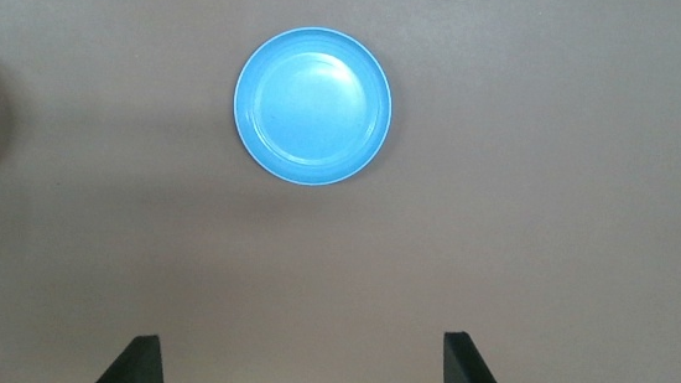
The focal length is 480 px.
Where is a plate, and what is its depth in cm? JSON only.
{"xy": [313, 102], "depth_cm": 60.9}
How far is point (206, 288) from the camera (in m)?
0.672
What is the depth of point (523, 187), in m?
0.630
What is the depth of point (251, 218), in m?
0.649
